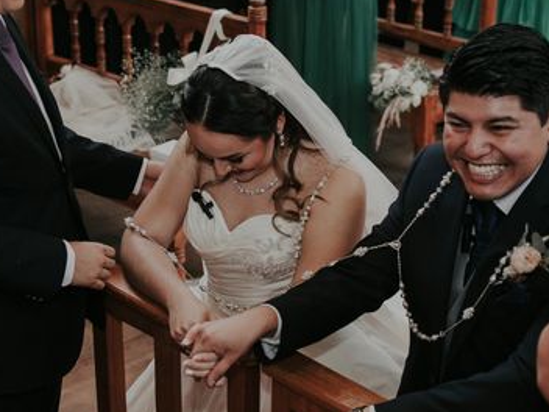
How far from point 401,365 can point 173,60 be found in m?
2.12

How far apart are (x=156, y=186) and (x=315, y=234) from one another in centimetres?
45

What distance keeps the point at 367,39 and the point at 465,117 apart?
3.37 metres

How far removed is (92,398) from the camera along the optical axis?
383cm

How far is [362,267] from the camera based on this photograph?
237cm

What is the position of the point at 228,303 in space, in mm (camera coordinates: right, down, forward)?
(-120, 255, 2996)

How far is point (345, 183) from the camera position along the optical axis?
2805 mm

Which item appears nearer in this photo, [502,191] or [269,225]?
[502,191]

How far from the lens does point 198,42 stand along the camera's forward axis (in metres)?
4.80

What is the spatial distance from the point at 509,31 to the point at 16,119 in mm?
1018

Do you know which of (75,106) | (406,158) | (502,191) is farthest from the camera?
(406,158)

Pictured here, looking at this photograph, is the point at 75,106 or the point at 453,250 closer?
the point at 453,250

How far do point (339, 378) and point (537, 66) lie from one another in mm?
692

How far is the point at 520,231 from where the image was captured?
2.07 m

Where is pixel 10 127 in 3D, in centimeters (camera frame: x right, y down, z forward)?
(-54, -16, 235)

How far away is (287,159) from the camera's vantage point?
2.86 meters

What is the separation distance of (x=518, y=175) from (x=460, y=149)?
0.12m

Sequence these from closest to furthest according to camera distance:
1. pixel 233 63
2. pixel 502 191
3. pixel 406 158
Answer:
pixel 502 191, pixel 233 63, pixel 406 158

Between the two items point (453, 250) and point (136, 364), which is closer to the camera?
point (453, 250)

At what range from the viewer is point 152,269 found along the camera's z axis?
260cm

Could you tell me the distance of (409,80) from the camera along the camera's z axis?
517 cm

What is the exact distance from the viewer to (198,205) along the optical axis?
297cm

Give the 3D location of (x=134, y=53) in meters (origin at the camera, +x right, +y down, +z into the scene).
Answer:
(-0.61, -0.66, 4.96)
